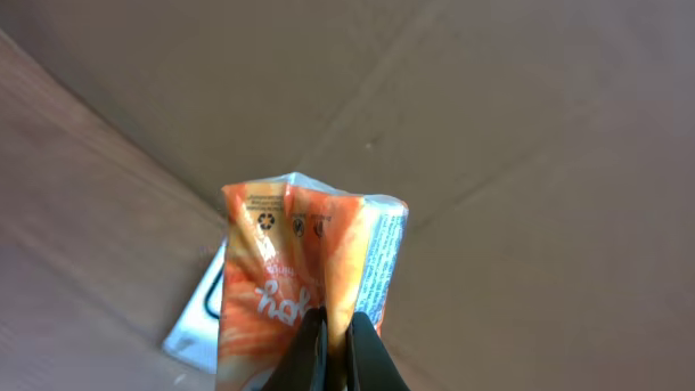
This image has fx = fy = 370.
Can you tell how far the orange packet located at (305, 259) is from the camera (centimeters)?

about 10 cm

Can you tell how far the white scanner located at (197, 322) is from the camera (centimeters)?

about 33 cm

Can you tell how far pixel (132, 178) is from the camera (centimeters)?

about 43 cm

